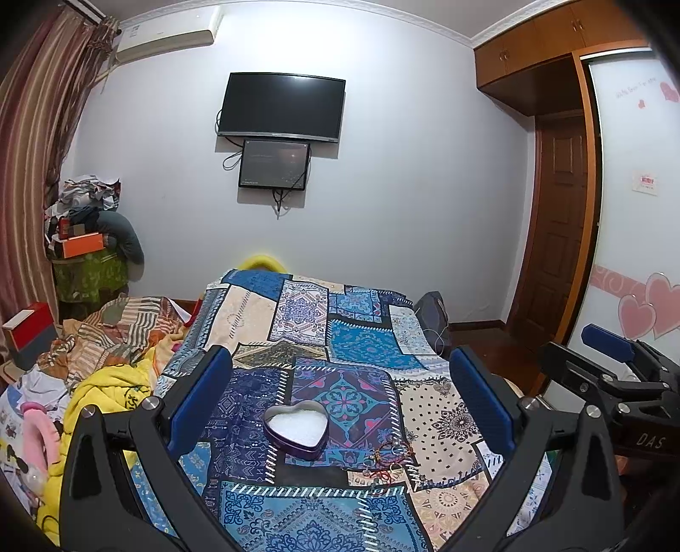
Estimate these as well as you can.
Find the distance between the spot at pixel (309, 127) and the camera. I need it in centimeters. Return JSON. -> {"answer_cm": 135.8}
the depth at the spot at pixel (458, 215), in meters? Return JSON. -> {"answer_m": 1.767}
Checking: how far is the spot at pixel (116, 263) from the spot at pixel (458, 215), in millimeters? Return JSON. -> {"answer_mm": 2407}
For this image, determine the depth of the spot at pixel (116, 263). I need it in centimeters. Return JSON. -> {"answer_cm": 121.2}
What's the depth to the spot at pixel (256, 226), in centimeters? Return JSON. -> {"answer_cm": 153.7}
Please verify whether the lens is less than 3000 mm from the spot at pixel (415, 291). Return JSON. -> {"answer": true}
